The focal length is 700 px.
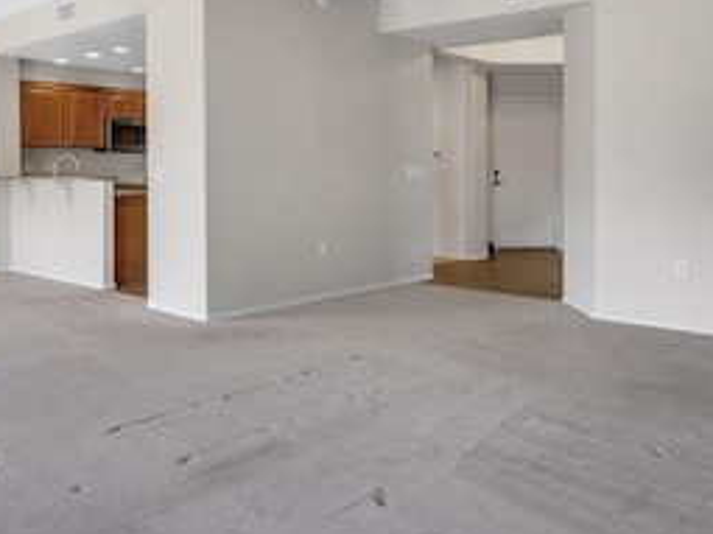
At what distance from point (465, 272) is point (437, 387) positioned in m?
4.10

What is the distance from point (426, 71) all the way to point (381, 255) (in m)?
1.92

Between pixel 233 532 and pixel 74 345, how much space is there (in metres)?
2.70

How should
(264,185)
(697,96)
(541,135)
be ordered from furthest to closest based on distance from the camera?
1. (541,135)
2. (264,185)
3. (697,96)

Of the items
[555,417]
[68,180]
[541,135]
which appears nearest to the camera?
[555,417]

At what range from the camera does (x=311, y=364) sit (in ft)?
13.5

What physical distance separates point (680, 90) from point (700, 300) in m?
1.46

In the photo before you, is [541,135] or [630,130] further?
[541,135]

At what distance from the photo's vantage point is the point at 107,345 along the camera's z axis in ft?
15.0

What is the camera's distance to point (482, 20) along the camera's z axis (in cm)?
576

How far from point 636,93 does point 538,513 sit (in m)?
3.54

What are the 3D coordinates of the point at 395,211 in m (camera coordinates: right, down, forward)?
(0.38, -0.57, 6.70)

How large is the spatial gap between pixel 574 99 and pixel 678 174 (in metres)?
1.12

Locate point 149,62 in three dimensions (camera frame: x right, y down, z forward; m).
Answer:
(-1.66, -1.67, 5.48)

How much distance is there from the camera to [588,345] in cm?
455

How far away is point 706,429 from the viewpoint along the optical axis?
3148 mm

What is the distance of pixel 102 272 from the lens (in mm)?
6794

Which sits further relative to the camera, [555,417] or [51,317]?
[51,317]

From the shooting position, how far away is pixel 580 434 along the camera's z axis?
122 inches

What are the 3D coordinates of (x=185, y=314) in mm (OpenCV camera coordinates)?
(-1307, 329, 5459)

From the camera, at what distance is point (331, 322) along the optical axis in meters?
5.18

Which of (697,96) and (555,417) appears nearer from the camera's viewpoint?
(555,417)

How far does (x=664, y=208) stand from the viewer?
4.90m
